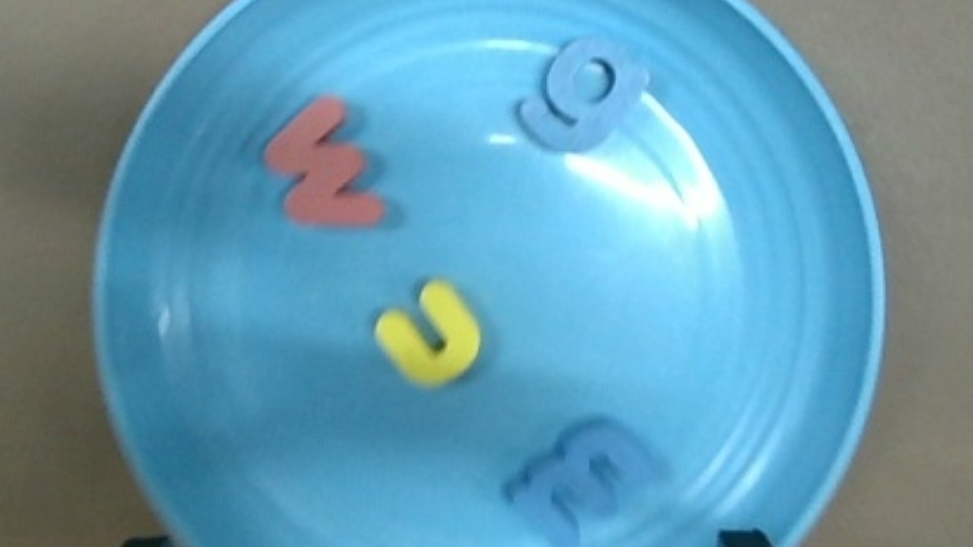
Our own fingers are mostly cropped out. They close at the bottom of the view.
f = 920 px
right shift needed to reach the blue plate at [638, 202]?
Yes
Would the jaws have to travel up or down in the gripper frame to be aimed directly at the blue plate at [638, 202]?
Up
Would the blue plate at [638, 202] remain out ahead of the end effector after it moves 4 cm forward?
Yes
